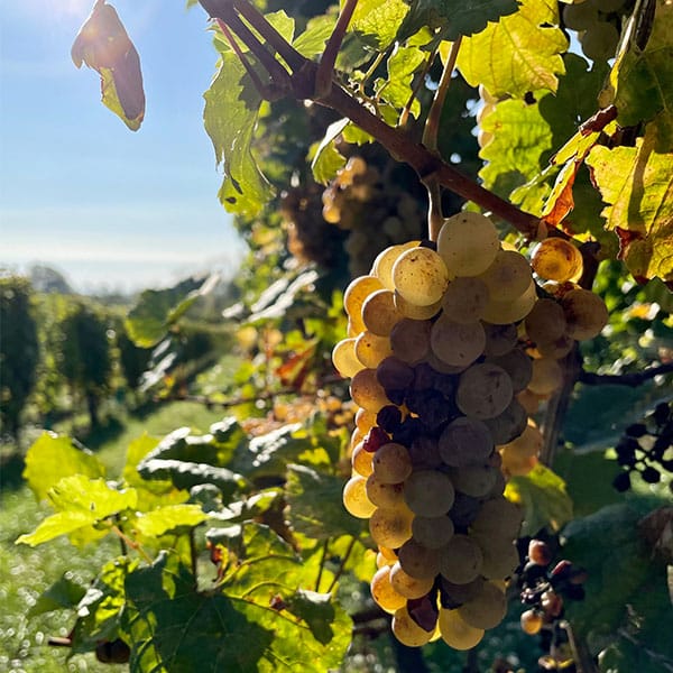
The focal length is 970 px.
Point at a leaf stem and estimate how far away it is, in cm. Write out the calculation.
Location: (440, 100)
Edge pixels: (427, 148), (459, 36)
Span in the image = sqrt((459 - 427)^2 + (148 - 36)^2) = 116 px
Physical span: about 3.7 cm
Distance = focal length * physical span / span in the image = 970 * 3.7 / 116 = 30.9 cm
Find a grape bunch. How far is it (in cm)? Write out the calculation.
Location: (446, 417)
Edge pixels: (430, 639), (463, 212)
Span in the image = sqrt((463 - 430)^2 + (639 - 212)^2) = 428 px
Physical span: about 13.8 cm
Distance = focal length * physical span / span in the image = 970 * 13.8 / 428 = 31.3 cm
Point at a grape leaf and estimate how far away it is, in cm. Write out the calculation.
Location: (625, 595)
Edge pixels: (602, 509), (641, 669)
Span in the image = sqrt((641 - 602)^2 + (669 - 509)^2) = 165 px
Physical span: about 6.5 cm
Distance = focal length * physical span / span in the image = 970 * 6.5 / 165 = 38.2 cm
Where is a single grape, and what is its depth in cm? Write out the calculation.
Location: (468, 243)
Edge pixels: (462, 275), (472, 213)
Span in the image = sqrt((472 - 462)^2 + (275 - 213)^2) = 63 px
Physical span: about 1.9 cm
Distance = focal length * physical span / span in the image = 970 * 1.9 / 63 = 29.3 cm
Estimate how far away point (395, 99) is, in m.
0.314
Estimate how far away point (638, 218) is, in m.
0.273
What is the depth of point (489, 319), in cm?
30.9
